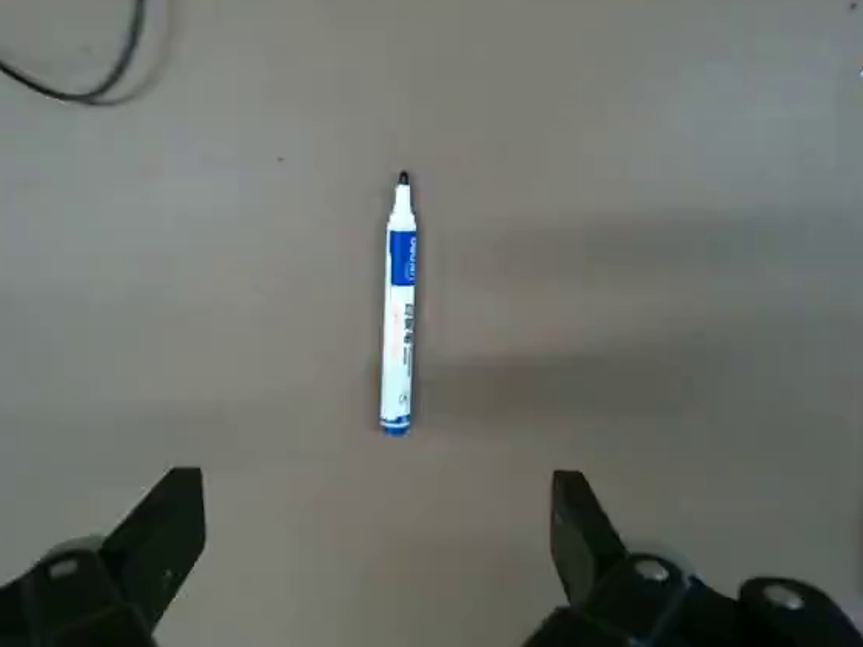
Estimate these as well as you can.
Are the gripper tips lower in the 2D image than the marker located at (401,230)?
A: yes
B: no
A: yes
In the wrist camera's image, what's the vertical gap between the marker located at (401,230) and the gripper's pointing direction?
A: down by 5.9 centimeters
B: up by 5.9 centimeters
B: up by 5.9 centimeters
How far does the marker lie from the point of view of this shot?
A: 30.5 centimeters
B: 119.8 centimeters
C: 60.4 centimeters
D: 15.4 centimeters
A: 30.5 centimeters
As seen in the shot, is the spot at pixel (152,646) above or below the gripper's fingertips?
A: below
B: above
A: below
